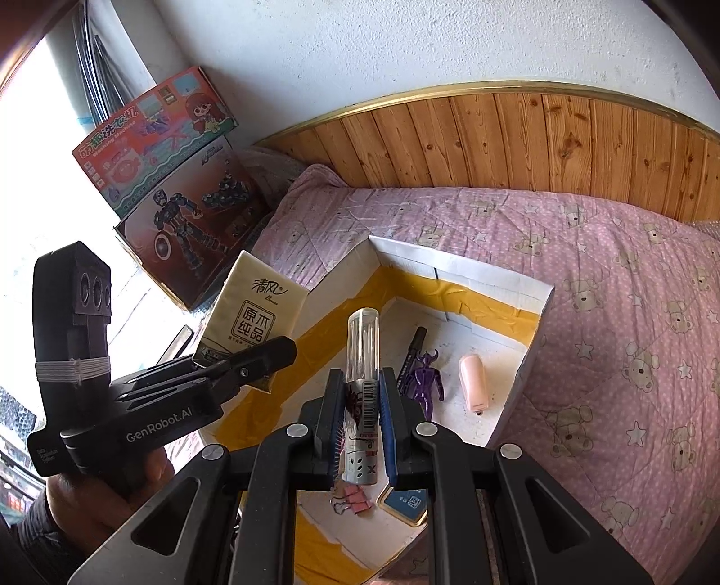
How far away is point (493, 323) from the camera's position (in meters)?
0.286

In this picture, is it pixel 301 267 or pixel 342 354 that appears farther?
pixel 301 267

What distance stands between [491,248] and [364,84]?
0.440 meters

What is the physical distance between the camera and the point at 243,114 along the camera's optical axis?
67.3 cm

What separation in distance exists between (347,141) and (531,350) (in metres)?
0.641

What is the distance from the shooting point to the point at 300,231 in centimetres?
66.7

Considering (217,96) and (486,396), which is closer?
(486,396)

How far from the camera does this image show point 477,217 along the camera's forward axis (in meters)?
0.466

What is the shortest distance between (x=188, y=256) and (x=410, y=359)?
66.7cm

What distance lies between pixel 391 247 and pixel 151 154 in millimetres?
739

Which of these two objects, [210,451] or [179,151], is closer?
[210,451]

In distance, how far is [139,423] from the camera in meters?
0.075

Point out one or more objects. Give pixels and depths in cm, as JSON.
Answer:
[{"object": "wooden headboard", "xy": [495, 144], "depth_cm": 43.0}, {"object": "box", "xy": [536, 333], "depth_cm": 17.5}, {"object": "printed label", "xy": [362, 387], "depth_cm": 11.6}, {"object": "black marker", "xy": [412, 353], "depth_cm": 33.0}, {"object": "pink case", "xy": [473, 383], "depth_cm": 25.3}]

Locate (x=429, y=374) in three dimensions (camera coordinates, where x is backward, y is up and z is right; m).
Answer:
(-0.302, -0.079, 0.080)

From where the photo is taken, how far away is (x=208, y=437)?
24.1 cm

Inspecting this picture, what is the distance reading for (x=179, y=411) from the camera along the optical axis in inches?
3.43

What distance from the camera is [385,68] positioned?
1.334ft

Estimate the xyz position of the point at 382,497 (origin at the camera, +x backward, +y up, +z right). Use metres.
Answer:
(-0.203, -0.170, 0.020)
